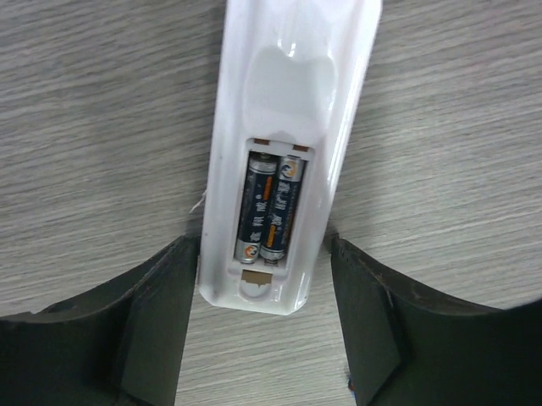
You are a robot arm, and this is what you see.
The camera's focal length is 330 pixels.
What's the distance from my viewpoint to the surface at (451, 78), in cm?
12.5 centimetres

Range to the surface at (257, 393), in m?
0.188 metres

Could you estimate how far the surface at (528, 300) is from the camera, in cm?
16.4 centimetres

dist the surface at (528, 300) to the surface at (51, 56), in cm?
23.8 centimetres

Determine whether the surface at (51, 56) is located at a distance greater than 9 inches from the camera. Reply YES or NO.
NO

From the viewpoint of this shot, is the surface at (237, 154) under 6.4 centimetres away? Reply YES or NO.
NO

